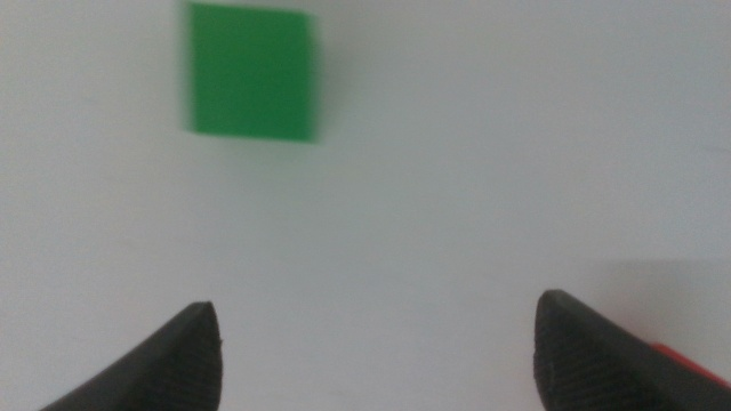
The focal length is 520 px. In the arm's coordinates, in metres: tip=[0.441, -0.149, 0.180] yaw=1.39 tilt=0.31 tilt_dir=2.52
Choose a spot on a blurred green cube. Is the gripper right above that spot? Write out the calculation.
Blurred green cube: at (252, 72)
Where the gripper would land: (337, 242)
Gap right in the image ≈ -0.034 m
Gap up in the image ≈ 0.077 m
Image right, in the arm's axes = (cos(yaw), sin(yaw)) = (cos(1.39), sin(1.39)) = (0.180, 0.984)
Image up, in the arm's axes = (-sin(yaw), cos(yaw)) = (-0.984, 0.180)
Move = gap right × image right + gap up × image up = -0.034 × (0.180, 0.984) + 0.077 × (-0.984, 0.180) = (-0.082, -0.020) m
Goal = tip + move = (0.441, -0.149) + (-0.082, -0.020) = (0.359, -0.169) m
Length of the move = √((-0.082)² + (-0.020)²) = 0.084 m
Lined up (within 0.02 m)? 0.084 ≥ 0.02, so no
